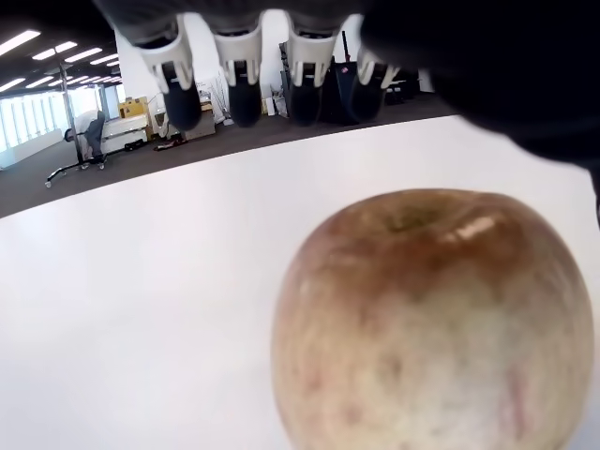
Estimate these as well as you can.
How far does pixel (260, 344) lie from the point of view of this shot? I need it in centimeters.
15.2 cm
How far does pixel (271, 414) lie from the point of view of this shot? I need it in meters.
0.118 m
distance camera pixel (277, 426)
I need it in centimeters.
11.2 cm
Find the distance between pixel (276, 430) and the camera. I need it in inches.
4.4 in
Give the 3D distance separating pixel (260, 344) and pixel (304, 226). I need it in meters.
0.117 m
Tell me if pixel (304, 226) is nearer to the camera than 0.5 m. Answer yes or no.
Yes
